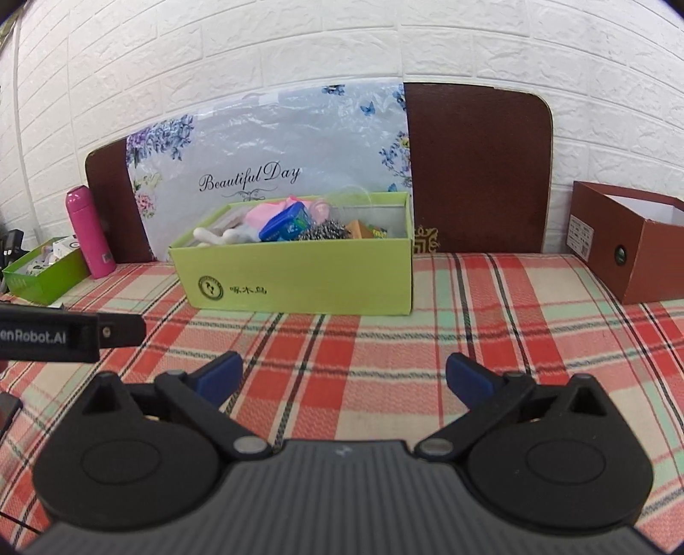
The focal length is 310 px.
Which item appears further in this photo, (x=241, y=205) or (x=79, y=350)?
(x=241, y=205)

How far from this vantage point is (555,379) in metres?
0.225

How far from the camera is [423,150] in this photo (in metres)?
0.395

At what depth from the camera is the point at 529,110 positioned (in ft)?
1.110

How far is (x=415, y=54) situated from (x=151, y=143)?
17.46 inches

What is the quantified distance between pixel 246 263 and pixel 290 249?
0.185ft

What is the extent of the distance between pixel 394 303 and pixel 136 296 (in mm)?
389

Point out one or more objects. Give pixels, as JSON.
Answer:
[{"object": "steel wool scrubber", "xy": [324, 231]}]

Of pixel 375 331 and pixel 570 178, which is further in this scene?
pixel 570 178

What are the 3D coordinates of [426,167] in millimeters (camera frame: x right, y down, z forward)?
(114, -147, 406)

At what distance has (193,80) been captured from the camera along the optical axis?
1.327 feet

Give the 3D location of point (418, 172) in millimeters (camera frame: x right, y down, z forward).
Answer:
(104, -142, 411)

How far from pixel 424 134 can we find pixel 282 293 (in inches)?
10.81

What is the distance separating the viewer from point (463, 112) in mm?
361

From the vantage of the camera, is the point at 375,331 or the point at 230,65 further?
the point at 230,65

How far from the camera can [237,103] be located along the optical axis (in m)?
0.400

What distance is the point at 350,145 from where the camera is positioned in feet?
1.332

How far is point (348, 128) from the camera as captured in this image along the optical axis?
395 millimetres
